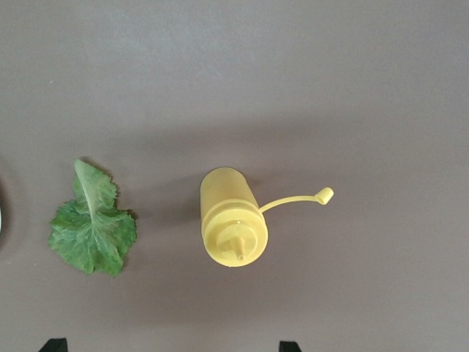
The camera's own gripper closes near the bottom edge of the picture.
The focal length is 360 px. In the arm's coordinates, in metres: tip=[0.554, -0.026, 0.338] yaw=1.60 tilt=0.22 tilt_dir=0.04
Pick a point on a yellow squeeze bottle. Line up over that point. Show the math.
Yellow squeeze bottle: at (234, 229)
Where the gripper would land: (189, 179)
Offset right in the image ≈ 0.044 m
Offset up in the image ≈ -0.007 m
Image right, in the arm's axes = (cos(yaw), sin(yaw)) = (cos(1.60), sin(1.60)) = (-0.029, 1.000)
Image up, in the arm's axes = (-sin(yaw), cos(yaw)) = (-1.000, -0.029)
Move = offset right * image right + offset up * image up = 0.044 * (-0.029, 1.000) + (-0.007) * (-1.000, -0.029) = (0.006, 0.044) m
Goal = tip + move = (0.554, -0.026) + (0.006, 0.044) = (0.560, 0.018) m
Length of the move = sqrt(0.006^2 + 0.044^2) = 0.044 m
Already lined up (within 0.02 m)? 0.044 >= 0.02, so no
